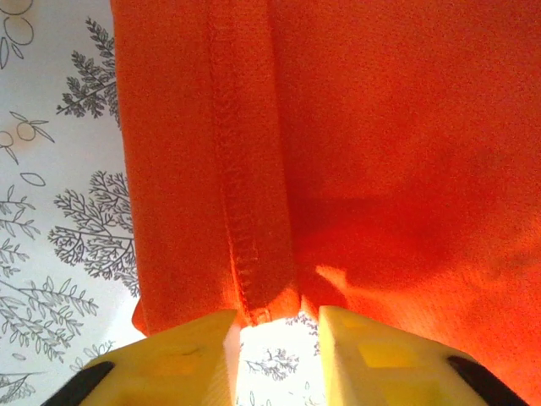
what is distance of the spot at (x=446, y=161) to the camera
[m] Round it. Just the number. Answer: 0.11
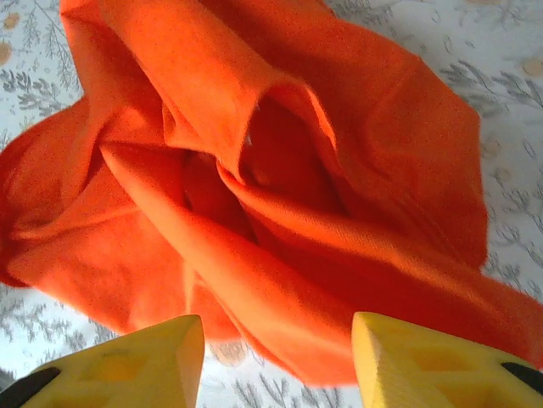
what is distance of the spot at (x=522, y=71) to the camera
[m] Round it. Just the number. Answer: 0.22
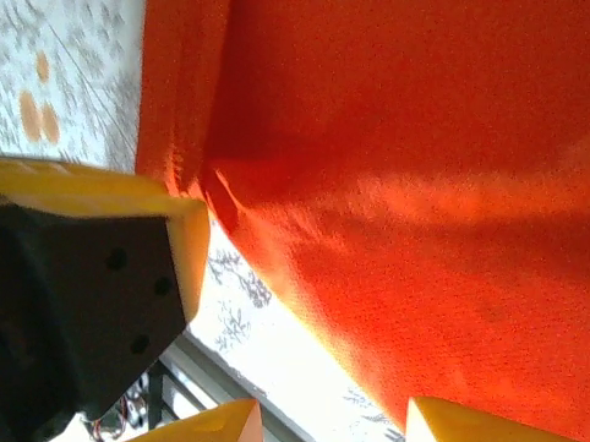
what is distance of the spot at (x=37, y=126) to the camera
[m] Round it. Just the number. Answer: 0.38
